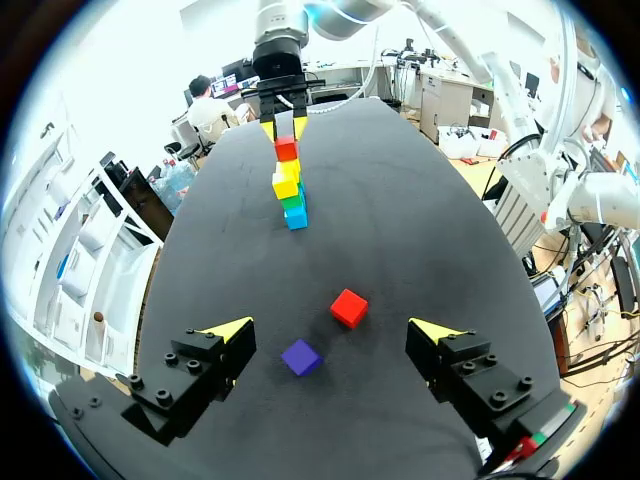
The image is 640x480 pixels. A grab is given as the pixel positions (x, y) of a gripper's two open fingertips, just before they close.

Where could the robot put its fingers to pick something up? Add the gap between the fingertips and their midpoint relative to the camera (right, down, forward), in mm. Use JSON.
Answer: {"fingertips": [[332, 300], [368, 323]], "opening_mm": 54, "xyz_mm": [24, 80, 242]}

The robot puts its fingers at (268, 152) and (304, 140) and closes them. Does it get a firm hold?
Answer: Yes

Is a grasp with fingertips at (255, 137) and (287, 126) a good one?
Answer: No

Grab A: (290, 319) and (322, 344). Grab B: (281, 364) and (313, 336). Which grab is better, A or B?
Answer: B

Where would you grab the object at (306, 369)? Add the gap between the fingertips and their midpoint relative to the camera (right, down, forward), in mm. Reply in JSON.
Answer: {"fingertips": [[290, 343], [321, 374]], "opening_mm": 53, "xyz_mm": [-28, 130, 214]}

